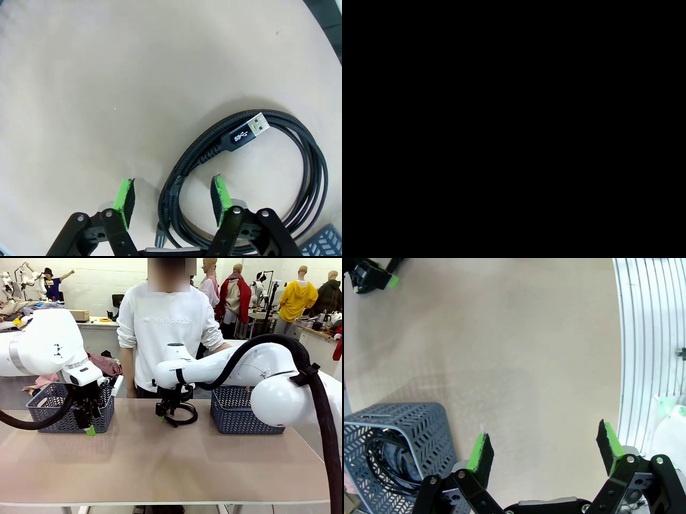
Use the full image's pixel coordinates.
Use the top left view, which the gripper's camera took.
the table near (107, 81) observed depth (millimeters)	136
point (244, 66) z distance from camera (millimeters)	129
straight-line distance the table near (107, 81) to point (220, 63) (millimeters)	85
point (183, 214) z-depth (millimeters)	174
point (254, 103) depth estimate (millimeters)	138
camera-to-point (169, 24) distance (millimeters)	122
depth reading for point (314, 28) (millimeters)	113
